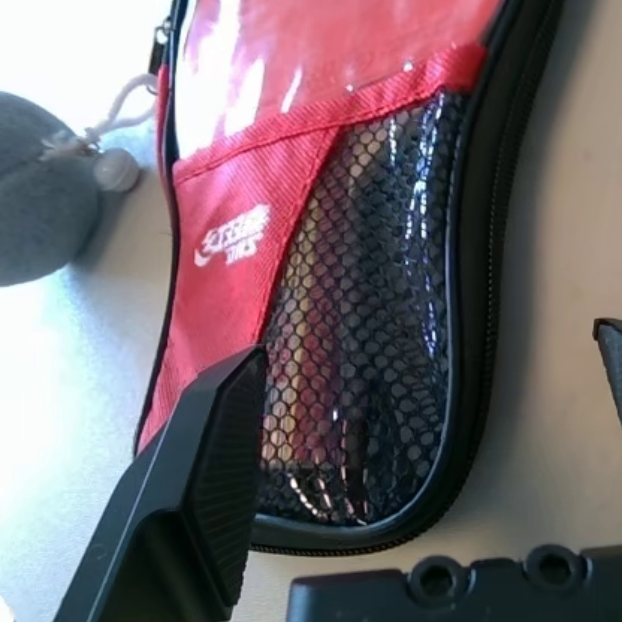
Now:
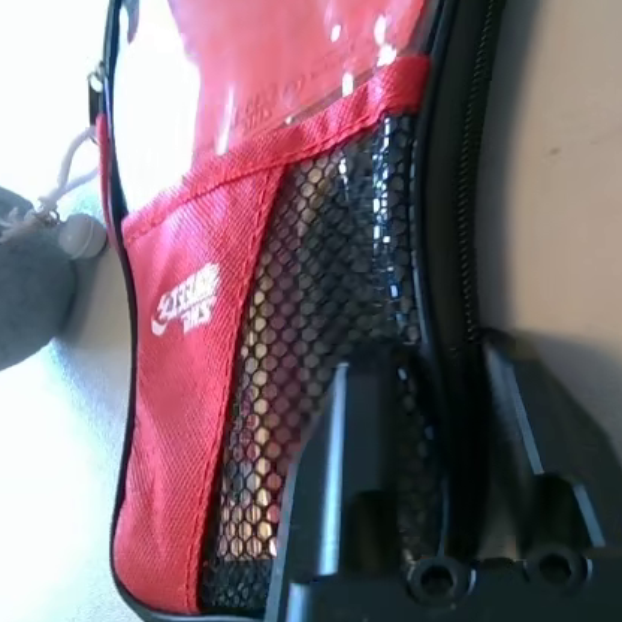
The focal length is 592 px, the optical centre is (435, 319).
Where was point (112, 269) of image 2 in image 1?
[144, 205]
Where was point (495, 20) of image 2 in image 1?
[550, 36]
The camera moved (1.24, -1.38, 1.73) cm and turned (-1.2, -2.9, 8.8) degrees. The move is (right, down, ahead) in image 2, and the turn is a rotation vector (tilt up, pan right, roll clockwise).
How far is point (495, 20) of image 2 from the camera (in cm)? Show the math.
Same point in image 1: (550, 36)
Lens distortion: small
With the camera's turn undone = (550, 36) rotated by (1.2, 2.9, -8.8) degrees = (536, 1)
Parallax in x = 536 - 495 = 41 px
Pixels from centre = 536 - 435 = 101 px
Depth = (focal length * move right - pixels from centre * move ahead) / parallax = (592 * 1.24 - 101 * 1.73) / 41 = (734.08 - 174.73) / 41 = 559.35 / 41 = 13.6 cm
